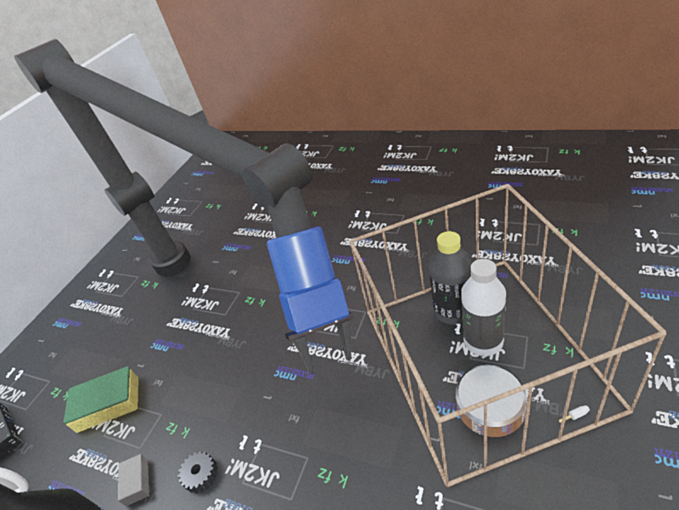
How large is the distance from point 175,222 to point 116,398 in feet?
1.546

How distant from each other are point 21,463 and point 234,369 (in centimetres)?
33.3

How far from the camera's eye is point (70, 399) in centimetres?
71.9

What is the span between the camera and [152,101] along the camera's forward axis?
61.5 centimetres

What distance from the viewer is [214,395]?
0.711 meters

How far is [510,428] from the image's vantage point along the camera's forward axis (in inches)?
22.33

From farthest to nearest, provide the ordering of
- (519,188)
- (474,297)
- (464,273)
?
(519,188)
(464,273)
(474,297)

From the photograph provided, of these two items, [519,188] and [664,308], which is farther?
[519,188]

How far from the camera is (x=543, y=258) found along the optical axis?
25.41 inches

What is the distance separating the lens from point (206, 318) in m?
0.832

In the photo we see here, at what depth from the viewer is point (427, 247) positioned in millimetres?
846

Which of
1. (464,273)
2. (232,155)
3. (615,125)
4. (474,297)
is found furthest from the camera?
(615,125)

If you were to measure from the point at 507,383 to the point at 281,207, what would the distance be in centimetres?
35.5

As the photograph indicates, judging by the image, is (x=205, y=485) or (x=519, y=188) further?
(x=519, y=188)

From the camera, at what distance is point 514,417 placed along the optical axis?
0.560 metres

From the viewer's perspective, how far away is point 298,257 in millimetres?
539

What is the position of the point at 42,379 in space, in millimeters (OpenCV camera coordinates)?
(-510, 213, 808)

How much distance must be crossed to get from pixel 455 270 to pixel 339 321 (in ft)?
0.590

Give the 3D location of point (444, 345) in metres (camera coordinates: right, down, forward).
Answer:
(0.154, 0.132, 0.691)

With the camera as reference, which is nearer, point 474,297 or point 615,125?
point 474,297

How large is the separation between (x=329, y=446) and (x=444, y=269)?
0.917ft

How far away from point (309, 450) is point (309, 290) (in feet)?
0.734

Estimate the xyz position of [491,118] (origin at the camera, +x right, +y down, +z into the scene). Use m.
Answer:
(0.340, -0.306, 1.060)
